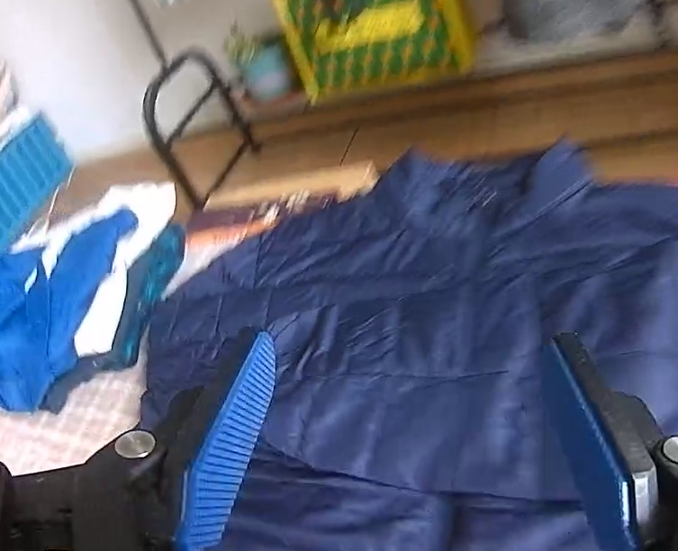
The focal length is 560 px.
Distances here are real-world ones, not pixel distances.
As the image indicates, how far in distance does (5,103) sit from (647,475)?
2395 millimetres

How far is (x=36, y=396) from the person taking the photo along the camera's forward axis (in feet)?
1.865

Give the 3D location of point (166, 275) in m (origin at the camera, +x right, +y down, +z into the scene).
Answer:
(-0.222, 0.006, 0.688)

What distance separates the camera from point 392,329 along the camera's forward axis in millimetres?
463

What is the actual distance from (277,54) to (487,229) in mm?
789

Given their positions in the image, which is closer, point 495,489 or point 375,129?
point 495,489

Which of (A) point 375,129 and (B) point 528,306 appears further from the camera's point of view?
(A) point 375,129

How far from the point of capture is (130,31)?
5.220ft

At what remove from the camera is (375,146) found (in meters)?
1.265

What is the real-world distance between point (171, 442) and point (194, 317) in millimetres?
495

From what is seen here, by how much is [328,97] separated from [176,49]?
62.2 centimetres

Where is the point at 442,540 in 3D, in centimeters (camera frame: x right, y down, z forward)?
(6.0, 17.1, 32.0)

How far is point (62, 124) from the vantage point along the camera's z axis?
1.989 metres

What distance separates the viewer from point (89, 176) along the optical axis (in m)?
1.947

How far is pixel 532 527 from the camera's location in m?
0.297

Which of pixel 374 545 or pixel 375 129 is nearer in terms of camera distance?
pixel 374 545

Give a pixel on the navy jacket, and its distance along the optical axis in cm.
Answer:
(487, 359), 40.5 cm

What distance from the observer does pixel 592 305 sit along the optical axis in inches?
14.93
